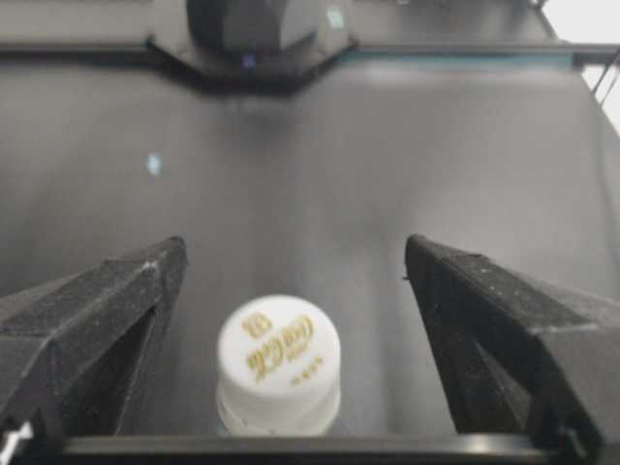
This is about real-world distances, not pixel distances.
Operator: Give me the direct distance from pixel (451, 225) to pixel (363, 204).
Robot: That's roughly 52 mm.
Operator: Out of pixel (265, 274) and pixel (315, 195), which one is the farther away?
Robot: Pixel (315, 195), by depth.
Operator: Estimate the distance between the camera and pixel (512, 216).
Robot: I'd estimate 358 mm.
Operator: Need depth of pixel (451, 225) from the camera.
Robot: Depth: 350 mm.
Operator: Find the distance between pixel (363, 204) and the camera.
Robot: Depth: 361 mm.
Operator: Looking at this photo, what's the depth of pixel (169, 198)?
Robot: Close to 359 mm.
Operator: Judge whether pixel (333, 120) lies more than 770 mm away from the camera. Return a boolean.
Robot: false
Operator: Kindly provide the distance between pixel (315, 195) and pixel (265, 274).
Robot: It comes to 73 mm.
